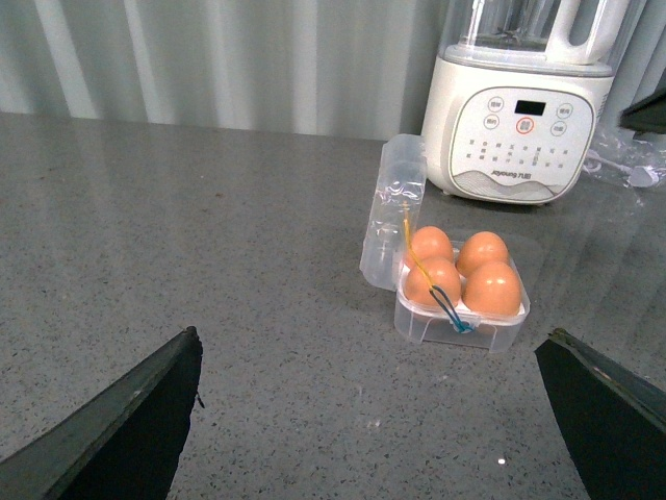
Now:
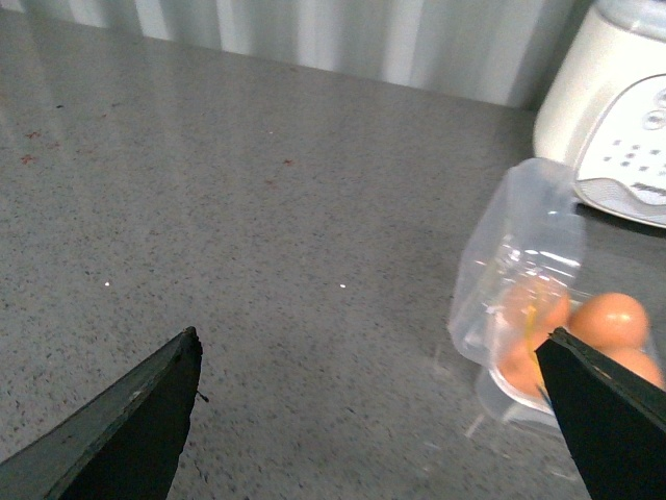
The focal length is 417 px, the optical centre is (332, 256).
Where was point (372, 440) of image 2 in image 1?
[315, 369]
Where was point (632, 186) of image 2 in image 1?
[492, 174]
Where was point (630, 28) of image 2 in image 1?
[462, 63]
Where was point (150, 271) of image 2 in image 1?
[104, 283]
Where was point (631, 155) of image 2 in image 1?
[484, 150]
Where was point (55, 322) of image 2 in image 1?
[18, 330]
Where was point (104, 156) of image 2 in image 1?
[47, 207]
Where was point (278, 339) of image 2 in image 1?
[227, 314]
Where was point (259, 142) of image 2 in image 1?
[191, 184]
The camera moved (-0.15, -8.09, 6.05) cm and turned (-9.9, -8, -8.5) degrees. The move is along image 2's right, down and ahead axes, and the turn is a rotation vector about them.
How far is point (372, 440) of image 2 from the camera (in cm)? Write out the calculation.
Match in image 1: (315, 369)
Lens distortion: small
Without the rotation = (315, 369) rotated by (9.9, 8, 8.5) degrees = (362, 295)
Shift in y = 295 − 440 = -145 px
Pixels from centre = 295 − 256 = 39 px
Depth = (focal length × move down − pixels from centre × move ahead) / shift = (417 × (-8.09) − 39 × 6.05) / (-145) = (-3373.53 − 235.95) / (-145) = -3609.48 / (-145) = 24.9 cm
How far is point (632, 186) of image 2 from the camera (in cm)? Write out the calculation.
Match in image 1: (492, 174)
Lens distortion: small
Without the rotation = (492, 174) rotated by (9.9, 8, 8.5) degrees = (591, 120)
Shift in y = 120 − 186 = -66 px
Pixels from centre = 120 − 256 = -136 px
Depth = (focal length × move down − pixels from centre × move ahead) / shift = (417 × (-8.09) − (-136) × 6.05) / (-66) = (-3373.53 − (-822.8)) / (-66) = -2550.73 / (-66) = 38.6 cm
